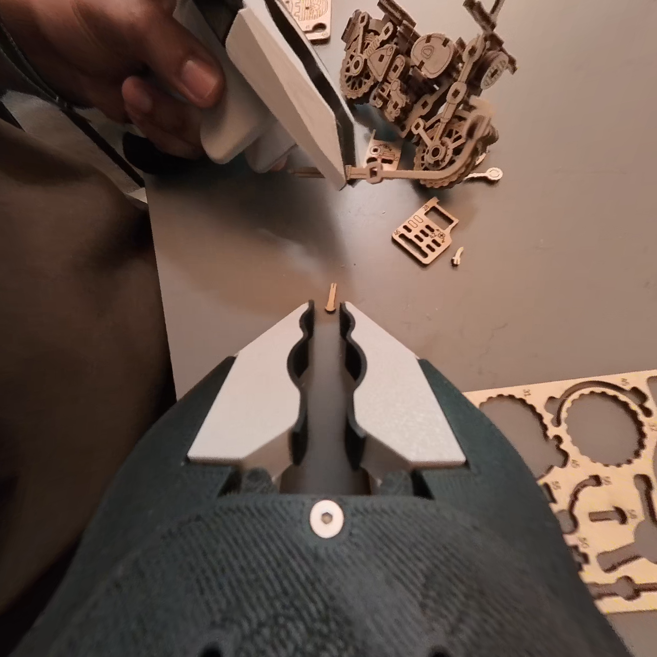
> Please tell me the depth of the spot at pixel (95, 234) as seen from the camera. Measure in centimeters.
16
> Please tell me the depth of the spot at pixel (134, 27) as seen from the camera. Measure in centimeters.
11
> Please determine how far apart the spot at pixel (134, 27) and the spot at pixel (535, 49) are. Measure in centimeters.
25
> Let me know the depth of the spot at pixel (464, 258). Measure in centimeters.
16
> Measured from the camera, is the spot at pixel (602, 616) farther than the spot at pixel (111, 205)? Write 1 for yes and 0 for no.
0
